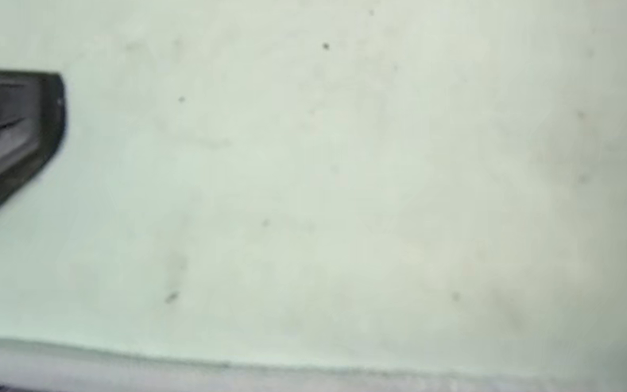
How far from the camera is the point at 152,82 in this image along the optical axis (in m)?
0.11

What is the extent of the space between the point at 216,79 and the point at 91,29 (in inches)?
1.50

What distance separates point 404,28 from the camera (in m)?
0.09

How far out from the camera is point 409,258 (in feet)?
0.24

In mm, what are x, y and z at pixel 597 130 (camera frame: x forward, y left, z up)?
(62, -37, 7)

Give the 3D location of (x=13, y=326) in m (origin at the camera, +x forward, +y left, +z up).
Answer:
(0.110, 0.048, -0.018)

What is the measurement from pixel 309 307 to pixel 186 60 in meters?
0.05

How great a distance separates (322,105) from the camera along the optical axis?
0.09m

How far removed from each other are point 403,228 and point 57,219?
0.07m

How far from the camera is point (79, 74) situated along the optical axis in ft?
0.40

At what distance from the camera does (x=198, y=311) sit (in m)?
0.09

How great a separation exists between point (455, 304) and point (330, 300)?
1.8 centimetres

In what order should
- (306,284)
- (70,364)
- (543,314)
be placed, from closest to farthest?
1. (543,314)
2. (306,284)
3. (70,364)

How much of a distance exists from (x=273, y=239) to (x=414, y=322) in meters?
0.03

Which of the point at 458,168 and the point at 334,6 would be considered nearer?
the point at 458,168

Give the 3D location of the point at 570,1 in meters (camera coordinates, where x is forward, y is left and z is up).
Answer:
(0.071, -0.038, 0.027)

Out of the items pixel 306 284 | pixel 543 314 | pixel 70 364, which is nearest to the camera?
pixel 543 314

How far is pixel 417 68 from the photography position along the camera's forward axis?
8.1 centimetres

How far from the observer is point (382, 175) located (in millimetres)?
79

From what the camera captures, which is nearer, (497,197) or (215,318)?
(497,197)

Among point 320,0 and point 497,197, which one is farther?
point 320,0

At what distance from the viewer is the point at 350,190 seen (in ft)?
0.27
